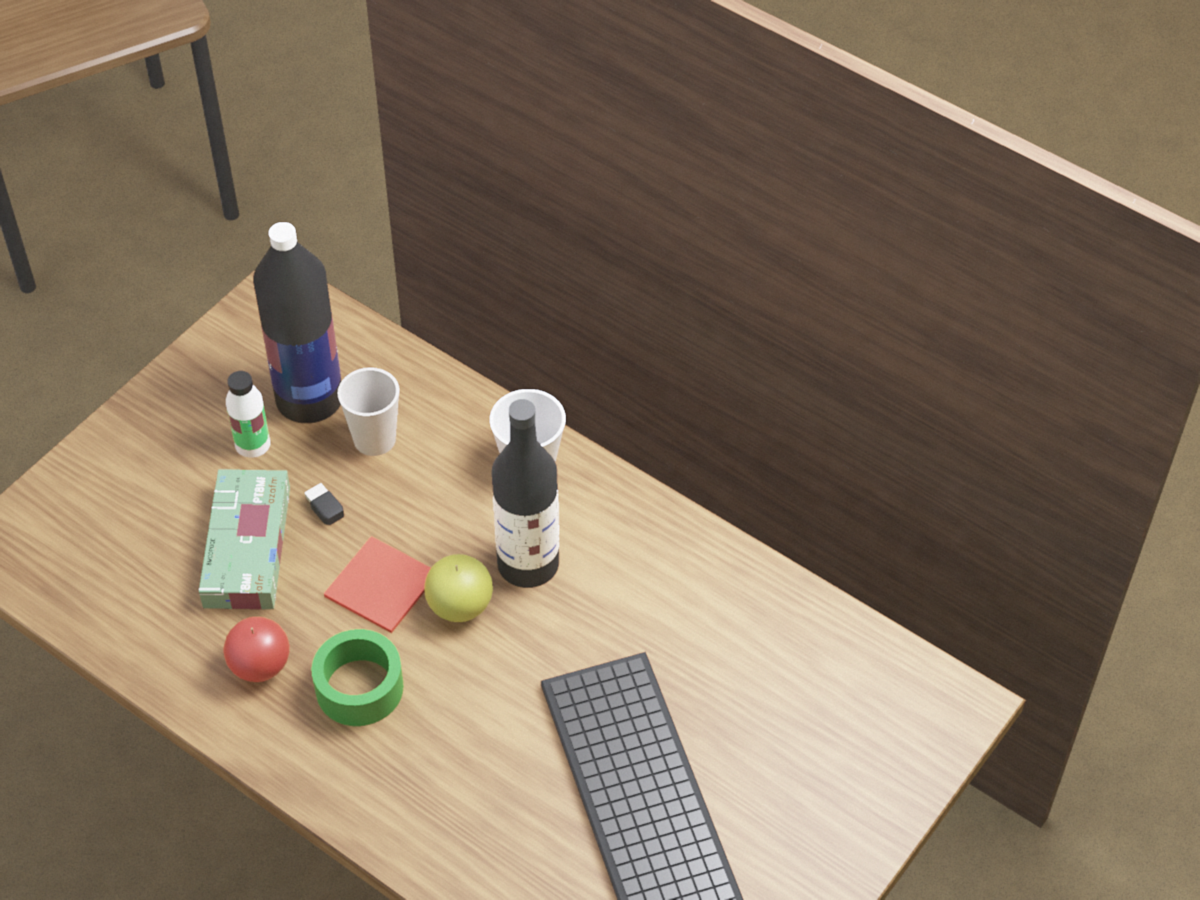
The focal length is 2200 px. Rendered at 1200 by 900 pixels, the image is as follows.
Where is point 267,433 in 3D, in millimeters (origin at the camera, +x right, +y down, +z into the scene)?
(-419, -21, 2768)

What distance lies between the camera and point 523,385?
10.822ft

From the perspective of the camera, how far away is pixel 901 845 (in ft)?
8.04

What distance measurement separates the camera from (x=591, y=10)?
8.562ft

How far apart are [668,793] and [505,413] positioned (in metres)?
0.54

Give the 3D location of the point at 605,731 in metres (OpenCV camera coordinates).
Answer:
(0.006, 0.323, 2.518)

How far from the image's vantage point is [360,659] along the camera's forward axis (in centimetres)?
259.3

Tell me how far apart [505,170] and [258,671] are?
80.0 cm

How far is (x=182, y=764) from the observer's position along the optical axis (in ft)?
10.74

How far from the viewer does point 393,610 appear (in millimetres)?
2628

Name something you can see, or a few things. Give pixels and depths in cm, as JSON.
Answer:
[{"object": "bottle", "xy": [525, 503], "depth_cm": 251.7}]

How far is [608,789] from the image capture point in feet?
8.11

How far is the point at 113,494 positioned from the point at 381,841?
0.60 meters

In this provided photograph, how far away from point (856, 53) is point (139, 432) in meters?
1.92

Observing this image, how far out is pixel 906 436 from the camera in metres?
2.78

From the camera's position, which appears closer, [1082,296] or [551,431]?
[1082,296]

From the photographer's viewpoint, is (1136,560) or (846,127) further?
(1136,560)

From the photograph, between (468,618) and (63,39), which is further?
(63,39)
